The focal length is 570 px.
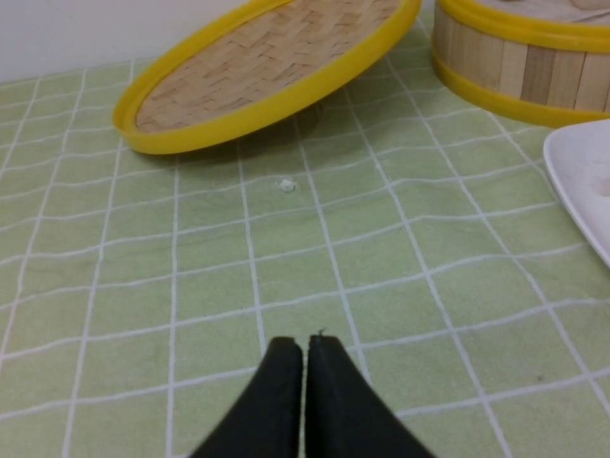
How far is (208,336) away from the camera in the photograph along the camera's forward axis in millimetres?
296

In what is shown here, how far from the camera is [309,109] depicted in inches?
18.18

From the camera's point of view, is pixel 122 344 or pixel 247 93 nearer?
pixel 122 344

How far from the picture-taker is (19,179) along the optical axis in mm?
423

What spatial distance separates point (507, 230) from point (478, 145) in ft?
0.294

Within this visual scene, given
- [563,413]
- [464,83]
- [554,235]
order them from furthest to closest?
[464,83] > [554,235] > [563,413]

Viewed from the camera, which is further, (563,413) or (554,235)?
(554,235)

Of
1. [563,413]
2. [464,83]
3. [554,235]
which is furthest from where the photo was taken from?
[464,83]

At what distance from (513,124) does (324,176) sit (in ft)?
0.479

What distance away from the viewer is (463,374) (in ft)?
0.879

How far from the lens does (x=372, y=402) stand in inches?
3.48

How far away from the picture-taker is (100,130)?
46.6 centimetres

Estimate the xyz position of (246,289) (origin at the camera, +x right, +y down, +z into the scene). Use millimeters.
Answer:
(-32, 34, 319)

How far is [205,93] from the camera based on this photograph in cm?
41.1

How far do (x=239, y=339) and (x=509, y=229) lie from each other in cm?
17.0

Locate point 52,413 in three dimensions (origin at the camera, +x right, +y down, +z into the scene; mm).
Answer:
(-119, 87, 269)

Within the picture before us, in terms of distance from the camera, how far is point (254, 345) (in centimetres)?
28.9

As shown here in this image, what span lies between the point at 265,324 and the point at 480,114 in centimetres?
24.5

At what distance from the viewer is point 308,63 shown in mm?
405

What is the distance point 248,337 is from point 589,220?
0.201 metres

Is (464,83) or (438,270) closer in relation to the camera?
(438,270)

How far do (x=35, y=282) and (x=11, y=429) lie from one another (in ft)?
0.324

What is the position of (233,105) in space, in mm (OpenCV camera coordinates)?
(-48, -84, 389)
